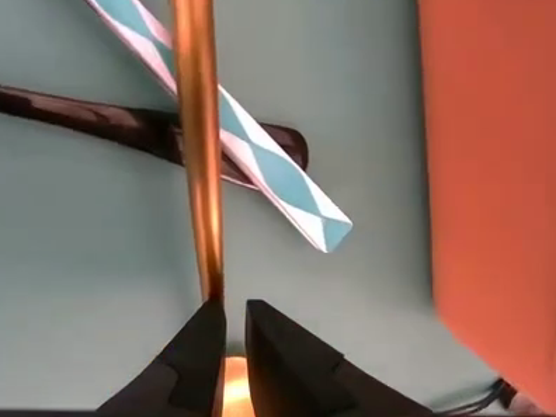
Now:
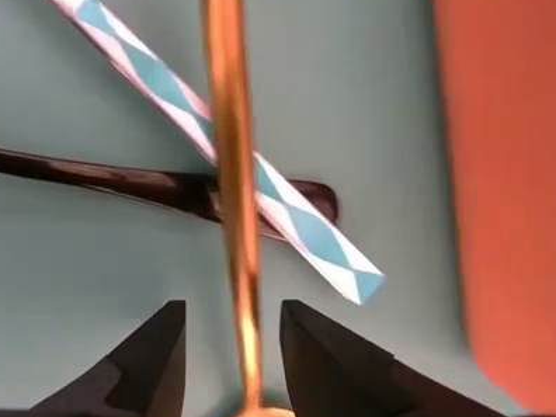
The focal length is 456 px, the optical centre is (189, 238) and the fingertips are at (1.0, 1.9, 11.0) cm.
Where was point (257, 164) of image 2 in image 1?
[222, 99]
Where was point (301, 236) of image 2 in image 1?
[266, 178]
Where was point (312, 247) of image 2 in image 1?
[278, 191]
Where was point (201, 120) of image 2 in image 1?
[160, 46]
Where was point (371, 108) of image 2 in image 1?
[342, 46]
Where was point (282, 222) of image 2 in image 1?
[247, 162]
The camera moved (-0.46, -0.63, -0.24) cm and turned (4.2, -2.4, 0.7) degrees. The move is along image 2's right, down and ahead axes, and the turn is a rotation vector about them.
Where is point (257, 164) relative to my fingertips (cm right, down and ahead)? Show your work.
Match in image 1: (222, 99)
Lens distortion: small
With the camera's turn undone = (222, 99) rotated by (-4.2, 2.4, -0.7) degrees = (239, 134)
Parallax in y = 134 - 164 = -30 px
Pixels from centre = 134 - 238 = -104 px
Depth = (focal length · move down - pixels from centre · move ahead) / parallax = (456 · (-0.63) - (-104) · (-0.24)) / (-30) = (-287.28 - 24.96) / (-30) = -312.24 / (-30) = 10.4 cm
Right of the camera = (x - centre x) · depth / focal length = (257 - 189) · 10.4 / 456 = 1.6 cm
Down from the camera = (y - centre y) · depth / focal length = (164 - 238) · 10.4 / 456 = -1.7 cm
From the fingertips = (right, down, depth) - fingertips = (1.6, -1.7, 10.4) - (1.0, 1.9, 11.0) = (0.6, -3.6, -0.6) cm
Between the fingers? no
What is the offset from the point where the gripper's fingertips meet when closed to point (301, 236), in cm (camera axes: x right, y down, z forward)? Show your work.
Match in image 1: (266, 178)
Lens distortion: small
With the camera's turn undone = (266, 178) rotated by (-4.2, 2.4, -0.7) degrees = (285, 210)
Parallax in y = 210 - 236 = -26 px
Pixels from centre = 210 - 238 = -28 px
Depth = (focal length · move down - pixels from centre · move ahead) / parallax = (456 · (-0.63) - (-28) · (-0.24)) / (-26) = (-287.28 - 6.72) / (-26) = -294 / (-26) = 11.3 cm
Right of the camera = (x - centre x) · depth / focal length = (301 - 189) · 11.3 / 456 = 2.8 cm
Down from the camera = (y - centre y) · depth / focal length = (236 - 238) · 11.3 / 456 = 0.0 cm
From the fingertips = (right, down, depth) - fingertips = (2.8, 0.0, 11.3) - (1.0, 1.9, 11.0) = (1.8, -1.9, 0.3) cm
Between the fingers? maybe
